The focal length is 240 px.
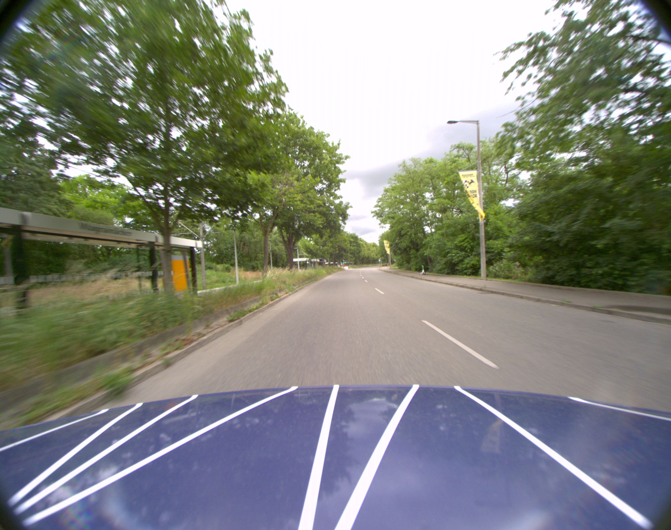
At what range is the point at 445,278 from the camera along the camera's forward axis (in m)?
20.4

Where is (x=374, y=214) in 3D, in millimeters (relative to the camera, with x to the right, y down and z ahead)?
(6643, -9402, 41993)

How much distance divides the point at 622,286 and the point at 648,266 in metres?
0.96

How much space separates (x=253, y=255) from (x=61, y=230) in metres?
49.6

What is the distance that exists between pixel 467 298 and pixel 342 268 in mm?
55772

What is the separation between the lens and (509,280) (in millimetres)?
15699

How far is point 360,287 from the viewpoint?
16959 mm

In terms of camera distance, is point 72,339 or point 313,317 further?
point 313,317

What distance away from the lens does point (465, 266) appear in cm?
1911

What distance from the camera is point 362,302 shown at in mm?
10383

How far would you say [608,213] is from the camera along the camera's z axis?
939cm

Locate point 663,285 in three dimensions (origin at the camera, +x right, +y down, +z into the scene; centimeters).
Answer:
(1040, 56, 749)

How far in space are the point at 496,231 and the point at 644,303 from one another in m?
11.7

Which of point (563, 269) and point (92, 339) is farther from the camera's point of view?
point (563, 269)

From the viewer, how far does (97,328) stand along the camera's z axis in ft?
12.2

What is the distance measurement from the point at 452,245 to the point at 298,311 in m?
16.9

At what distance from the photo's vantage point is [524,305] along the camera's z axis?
849cm

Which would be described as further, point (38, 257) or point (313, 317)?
point (38, 257)

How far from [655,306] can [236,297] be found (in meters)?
12.4

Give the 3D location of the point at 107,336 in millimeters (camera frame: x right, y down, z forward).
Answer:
(-3562, 1063, 3659)

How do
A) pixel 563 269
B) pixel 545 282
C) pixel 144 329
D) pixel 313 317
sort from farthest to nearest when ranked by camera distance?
pixel 545 282 > pixel 563 269 > pixel 313 317 > pixel 144 329

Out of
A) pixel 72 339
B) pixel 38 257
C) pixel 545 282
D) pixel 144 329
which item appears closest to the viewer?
pixel 72 339

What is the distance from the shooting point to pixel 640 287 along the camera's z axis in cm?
823
